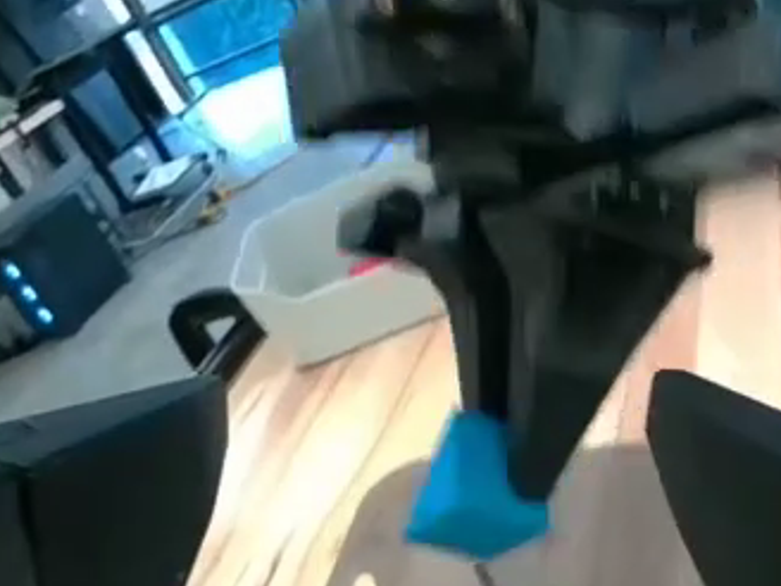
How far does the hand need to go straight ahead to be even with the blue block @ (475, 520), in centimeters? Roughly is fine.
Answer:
~7 centimeters.
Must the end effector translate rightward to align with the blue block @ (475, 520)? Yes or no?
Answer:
Yes.
